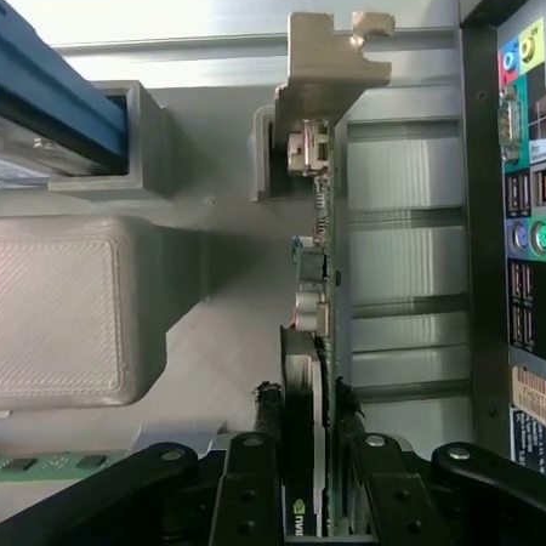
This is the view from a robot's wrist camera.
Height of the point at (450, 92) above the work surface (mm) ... 0
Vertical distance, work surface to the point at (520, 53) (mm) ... 35
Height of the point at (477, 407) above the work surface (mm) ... 15
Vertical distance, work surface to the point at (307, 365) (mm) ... 78
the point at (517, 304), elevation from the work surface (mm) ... 27
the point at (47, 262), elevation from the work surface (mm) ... 140
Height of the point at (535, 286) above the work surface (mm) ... 39
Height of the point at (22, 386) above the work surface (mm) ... 141
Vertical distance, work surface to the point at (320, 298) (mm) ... 77
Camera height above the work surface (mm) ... 212
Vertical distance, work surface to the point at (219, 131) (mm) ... 0
